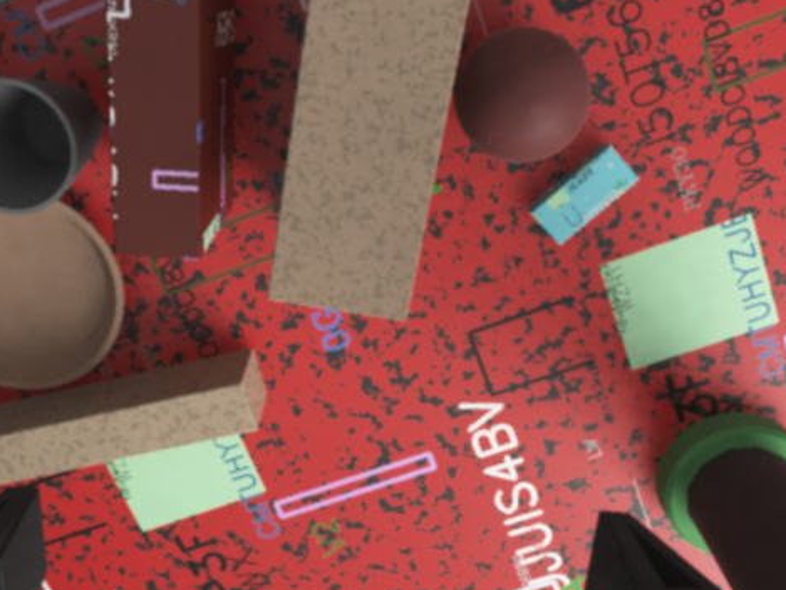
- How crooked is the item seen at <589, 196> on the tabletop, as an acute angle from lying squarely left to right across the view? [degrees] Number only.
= 42
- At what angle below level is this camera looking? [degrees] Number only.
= 70
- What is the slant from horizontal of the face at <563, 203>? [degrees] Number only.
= 0
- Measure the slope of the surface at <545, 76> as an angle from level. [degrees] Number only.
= 24
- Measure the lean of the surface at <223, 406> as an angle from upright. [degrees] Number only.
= 90
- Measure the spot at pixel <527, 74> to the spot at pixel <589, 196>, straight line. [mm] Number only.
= 99
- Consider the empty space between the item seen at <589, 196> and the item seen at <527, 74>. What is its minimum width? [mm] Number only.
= 27
